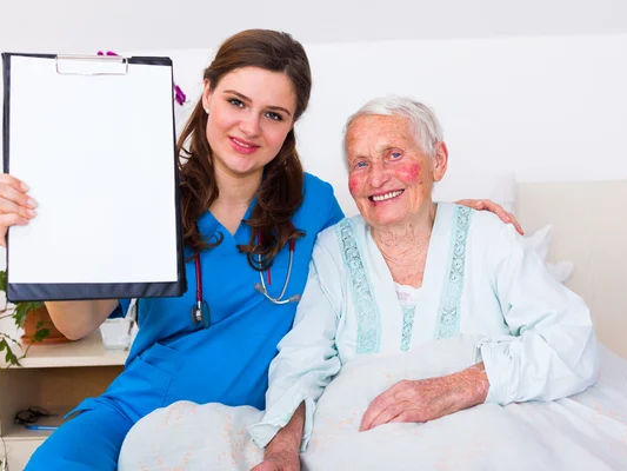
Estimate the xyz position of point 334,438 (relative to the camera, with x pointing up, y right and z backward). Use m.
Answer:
(-0.37, 0.04, -1.41)

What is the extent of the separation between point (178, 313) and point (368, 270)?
418mm

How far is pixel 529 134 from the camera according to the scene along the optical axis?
2479 mm

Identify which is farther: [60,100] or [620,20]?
[620,20]

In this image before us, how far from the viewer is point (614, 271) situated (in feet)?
7.50

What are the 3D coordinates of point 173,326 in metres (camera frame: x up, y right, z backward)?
(-0.19, -0.30, -1.65)

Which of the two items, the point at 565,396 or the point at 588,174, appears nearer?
the point at 565,396

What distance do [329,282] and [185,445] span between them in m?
0.50

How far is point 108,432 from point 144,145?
56 centimetres

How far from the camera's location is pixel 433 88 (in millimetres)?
2470

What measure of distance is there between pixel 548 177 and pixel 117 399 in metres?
1.55

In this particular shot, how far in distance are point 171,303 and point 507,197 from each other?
1.15 metres

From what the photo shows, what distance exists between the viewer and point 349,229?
5.74 ft

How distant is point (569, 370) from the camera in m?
1.47

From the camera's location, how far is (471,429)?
51.6 inches

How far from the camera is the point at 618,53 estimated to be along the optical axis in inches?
96.4

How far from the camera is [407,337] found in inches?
62.9

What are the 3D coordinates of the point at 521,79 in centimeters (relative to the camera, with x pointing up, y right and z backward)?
(50, 67, -247)

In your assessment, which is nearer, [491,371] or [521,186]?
[491,371]

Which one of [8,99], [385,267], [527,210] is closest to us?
[8,99]

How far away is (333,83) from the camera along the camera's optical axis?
98.0 inches

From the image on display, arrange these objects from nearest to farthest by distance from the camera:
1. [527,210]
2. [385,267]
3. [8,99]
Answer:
[8,99]
[385,267]
[527,210]

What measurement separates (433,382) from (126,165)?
694 mm
